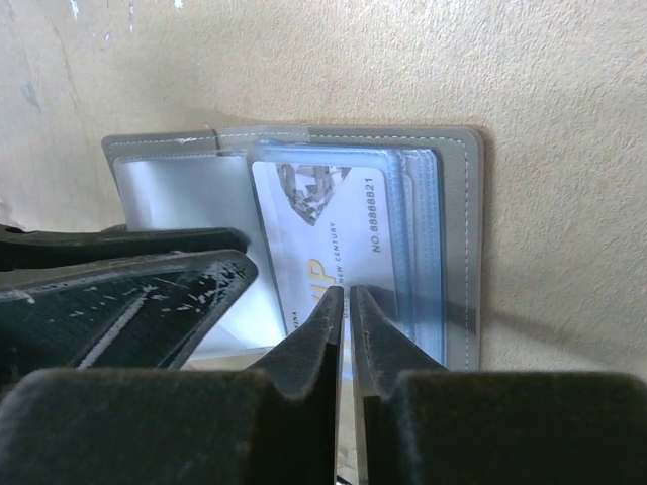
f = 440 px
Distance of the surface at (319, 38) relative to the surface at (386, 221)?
60 millimetres

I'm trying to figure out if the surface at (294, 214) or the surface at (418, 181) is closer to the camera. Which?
the surface at (418, 181)

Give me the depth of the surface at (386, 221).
135 millimetres

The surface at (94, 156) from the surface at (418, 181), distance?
196 millimetres

